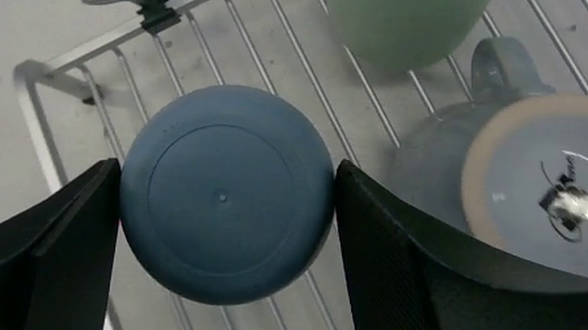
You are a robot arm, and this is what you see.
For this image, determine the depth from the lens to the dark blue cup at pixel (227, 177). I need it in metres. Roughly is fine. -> The depth is 0.13 metres.
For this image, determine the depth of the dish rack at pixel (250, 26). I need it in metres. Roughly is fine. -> The depth is 0.34 metres.
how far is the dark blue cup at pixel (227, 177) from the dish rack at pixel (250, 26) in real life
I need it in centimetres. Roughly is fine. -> 22 centimetres
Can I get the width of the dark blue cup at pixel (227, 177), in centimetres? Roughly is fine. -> Roughly 5 centimetres.
